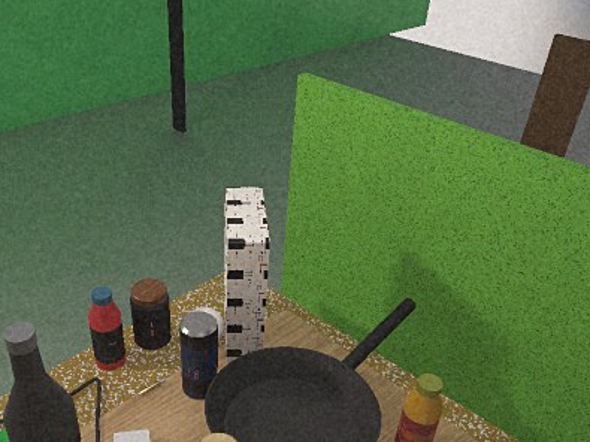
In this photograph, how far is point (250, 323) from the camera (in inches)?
37.11

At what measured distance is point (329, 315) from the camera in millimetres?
1320

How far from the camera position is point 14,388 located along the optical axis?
0.607 metres

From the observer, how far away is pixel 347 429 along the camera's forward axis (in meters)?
0.889

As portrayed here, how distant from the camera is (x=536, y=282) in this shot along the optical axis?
988 millimetres

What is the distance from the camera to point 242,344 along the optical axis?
964mm

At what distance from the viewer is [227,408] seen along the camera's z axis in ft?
2.951

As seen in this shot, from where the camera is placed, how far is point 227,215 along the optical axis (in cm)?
91.8
